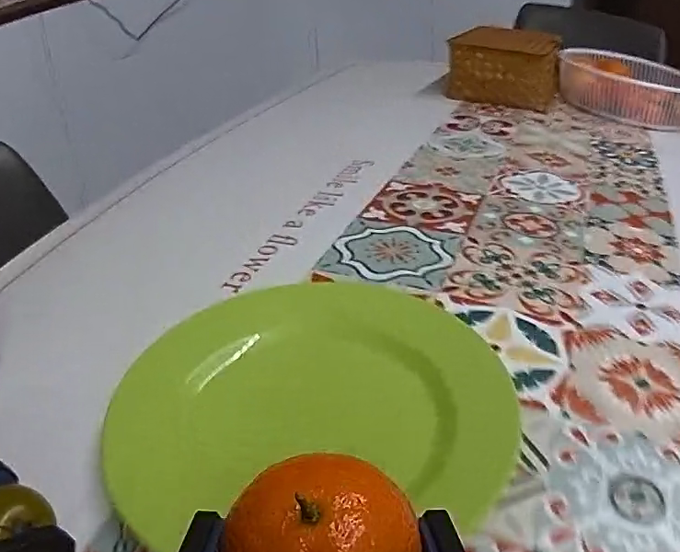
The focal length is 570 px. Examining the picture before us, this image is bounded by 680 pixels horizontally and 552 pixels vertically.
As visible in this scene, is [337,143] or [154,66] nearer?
[337,143]

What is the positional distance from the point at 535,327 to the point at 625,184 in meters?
0.320

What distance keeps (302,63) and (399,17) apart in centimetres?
37.7

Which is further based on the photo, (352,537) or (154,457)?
(154,457)

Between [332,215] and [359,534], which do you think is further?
[332,215]

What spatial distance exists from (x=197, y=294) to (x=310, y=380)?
0.139 meters

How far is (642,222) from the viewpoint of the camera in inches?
19.76

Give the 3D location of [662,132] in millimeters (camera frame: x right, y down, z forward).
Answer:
(501, -245, 770)

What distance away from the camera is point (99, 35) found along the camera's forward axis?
109.9cm

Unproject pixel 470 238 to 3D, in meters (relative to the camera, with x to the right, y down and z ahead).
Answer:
(0.110, -0.033, 0.471)

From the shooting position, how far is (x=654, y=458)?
0.267 metres

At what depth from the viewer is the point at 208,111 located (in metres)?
1.505

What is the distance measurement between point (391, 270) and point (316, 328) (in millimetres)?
101

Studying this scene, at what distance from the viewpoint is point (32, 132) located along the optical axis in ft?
3.311

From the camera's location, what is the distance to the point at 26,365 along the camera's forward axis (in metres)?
0.359

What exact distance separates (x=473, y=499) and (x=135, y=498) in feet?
0.519

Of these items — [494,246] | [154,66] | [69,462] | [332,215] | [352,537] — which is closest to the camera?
[352,537]

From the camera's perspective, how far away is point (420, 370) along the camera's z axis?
321mm

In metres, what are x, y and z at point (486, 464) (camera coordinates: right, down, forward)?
(0.070, 0.087, 0.251)

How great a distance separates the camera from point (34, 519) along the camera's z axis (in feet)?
0.488

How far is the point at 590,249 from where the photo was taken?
1.492 ft

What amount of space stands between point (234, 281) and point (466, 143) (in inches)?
15.00

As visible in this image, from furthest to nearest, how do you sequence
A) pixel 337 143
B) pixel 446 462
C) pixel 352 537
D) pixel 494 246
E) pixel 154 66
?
pixel 154 66, pixel 337 143, pixel 494 246, pixel 446 462, pixel 352 537
